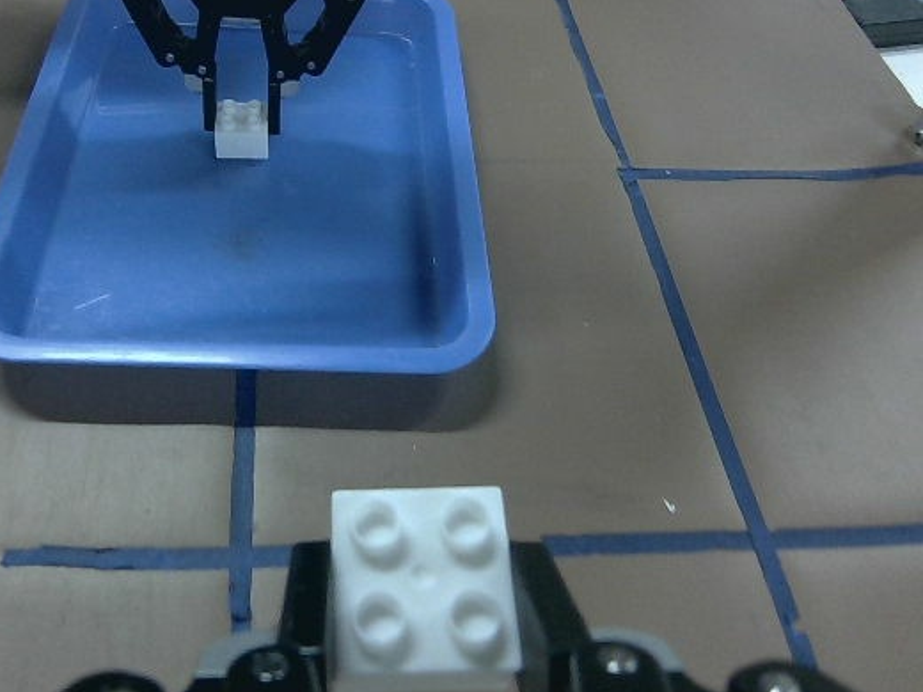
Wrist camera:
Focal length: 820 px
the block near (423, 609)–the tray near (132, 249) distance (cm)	36.8
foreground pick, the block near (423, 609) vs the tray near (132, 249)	block
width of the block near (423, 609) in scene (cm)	3.0
